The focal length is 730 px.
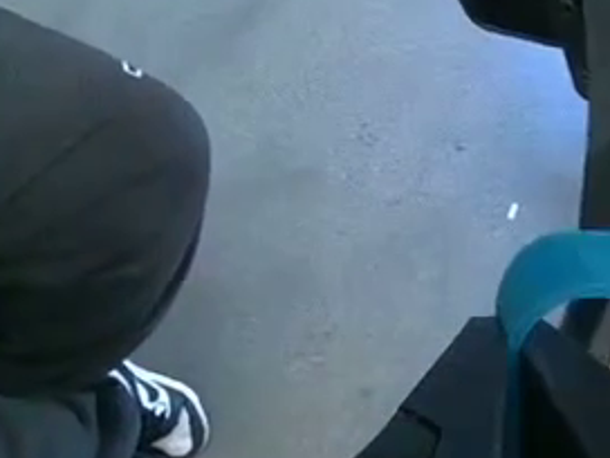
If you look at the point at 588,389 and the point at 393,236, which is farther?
the point at 393,236

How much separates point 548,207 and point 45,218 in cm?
92.2

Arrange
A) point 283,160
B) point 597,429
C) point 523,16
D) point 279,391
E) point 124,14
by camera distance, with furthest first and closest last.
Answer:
point 124,14
point 283,160
point 279,391
point 523,16
point 597,429

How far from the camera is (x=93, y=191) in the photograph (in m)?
0.640

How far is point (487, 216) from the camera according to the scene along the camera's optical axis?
1294 millimetres

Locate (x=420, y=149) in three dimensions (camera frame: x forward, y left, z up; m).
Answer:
(1.381, -0.223, 0.153)

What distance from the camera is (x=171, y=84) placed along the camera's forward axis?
1.506 meters

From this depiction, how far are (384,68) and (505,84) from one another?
25.3cm

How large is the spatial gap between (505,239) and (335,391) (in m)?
0.405

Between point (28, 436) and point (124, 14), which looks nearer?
point (28, 436)

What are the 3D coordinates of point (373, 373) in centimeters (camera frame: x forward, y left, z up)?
(115.1, -11.1, -22.7)

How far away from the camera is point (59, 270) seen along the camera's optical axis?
0.658 m

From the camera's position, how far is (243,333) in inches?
47.50

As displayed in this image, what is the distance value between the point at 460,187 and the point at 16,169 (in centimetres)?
87.8

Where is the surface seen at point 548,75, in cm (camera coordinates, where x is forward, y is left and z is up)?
(146.2, -50.9, 32.4)

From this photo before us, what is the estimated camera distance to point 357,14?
1.586m

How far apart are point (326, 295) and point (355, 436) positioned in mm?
242

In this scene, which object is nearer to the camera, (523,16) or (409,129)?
(523,16)

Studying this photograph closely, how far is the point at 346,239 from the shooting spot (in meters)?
1.288

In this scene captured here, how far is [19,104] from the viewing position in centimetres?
61.3

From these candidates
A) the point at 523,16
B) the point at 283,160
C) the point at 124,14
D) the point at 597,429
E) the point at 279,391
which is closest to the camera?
the point at 597,429

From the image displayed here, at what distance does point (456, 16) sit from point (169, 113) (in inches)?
41.74

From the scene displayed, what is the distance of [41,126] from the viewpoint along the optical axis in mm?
618
